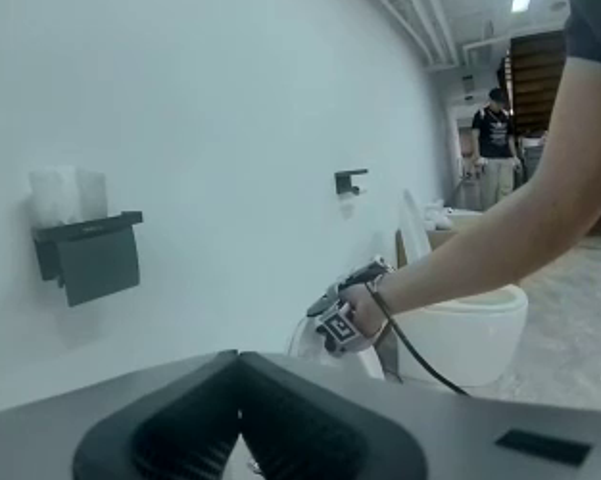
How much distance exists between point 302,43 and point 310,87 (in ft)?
0.71

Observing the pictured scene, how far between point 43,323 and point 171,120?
20.88 inches

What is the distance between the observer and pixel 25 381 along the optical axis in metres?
0.36

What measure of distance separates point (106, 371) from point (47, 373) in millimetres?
124

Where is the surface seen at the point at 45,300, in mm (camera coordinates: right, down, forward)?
(-446, 124, 394)

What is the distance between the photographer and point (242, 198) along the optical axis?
82.9 centimetres

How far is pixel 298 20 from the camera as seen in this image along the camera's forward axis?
111.0 centimetres

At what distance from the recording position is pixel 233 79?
0.78 meters

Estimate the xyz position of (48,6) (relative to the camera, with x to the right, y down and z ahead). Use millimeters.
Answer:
(-482, -470, 328)

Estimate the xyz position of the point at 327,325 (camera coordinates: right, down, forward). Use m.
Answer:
(0.045, 0.138, 0.474)

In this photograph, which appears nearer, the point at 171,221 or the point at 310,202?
the point at 171,221

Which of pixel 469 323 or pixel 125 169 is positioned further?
pixel 469 323

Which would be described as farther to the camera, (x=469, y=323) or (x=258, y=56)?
(x=469, y=323)

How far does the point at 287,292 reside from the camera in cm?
102.5

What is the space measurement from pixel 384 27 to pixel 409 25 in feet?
2.39

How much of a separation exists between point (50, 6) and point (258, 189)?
72.8 cm

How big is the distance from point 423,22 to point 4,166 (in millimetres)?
3863

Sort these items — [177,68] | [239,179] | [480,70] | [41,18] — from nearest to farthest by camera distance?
[41,18] < [177,68] < [239,179] < [480,70]

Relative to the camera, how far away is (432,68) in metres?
4.30

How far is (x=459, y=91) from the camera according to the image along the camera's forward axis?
4.82 meters

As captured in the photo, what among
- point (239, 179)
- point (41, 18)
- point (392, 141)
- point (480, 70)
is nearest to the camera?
point (41, 18)

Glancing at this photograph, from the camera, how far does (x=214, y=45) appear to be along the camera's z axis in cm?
71.3

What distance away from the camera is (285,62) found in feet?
3.31
